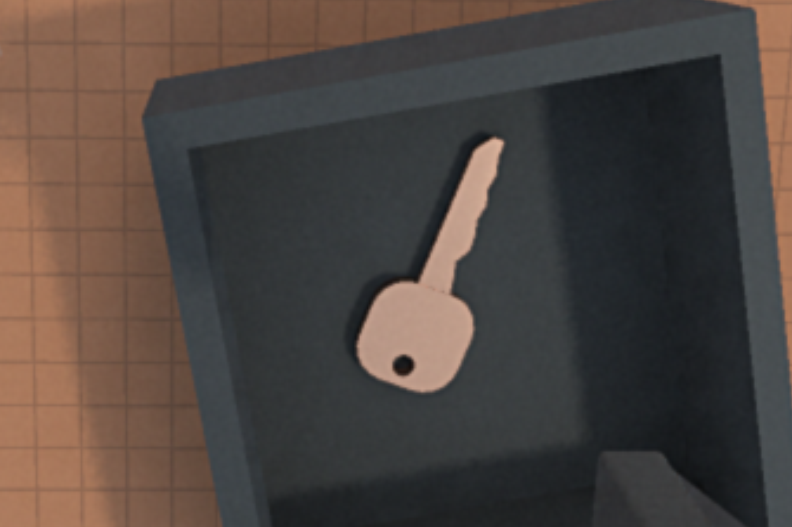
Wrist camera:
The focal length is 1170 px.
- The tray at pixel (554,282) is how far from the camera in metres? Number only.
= 0.204
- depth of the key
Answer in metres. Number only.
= 0.201
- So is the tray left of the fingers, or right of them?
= right
